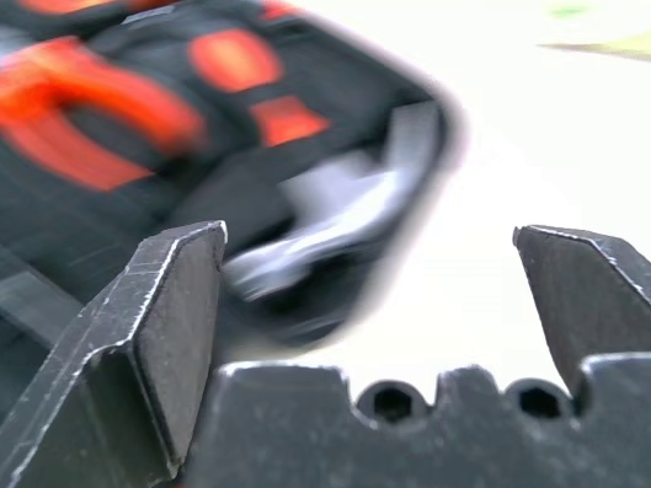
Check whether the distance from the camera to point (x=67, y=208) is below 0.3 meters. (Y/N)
Y
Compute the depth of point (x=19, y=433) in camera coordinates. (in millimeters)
55 millimeters
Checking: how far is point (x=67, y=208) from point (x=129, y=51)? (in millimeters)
83 millimeters
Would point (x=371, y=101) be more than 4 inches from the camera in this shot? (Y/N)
Y
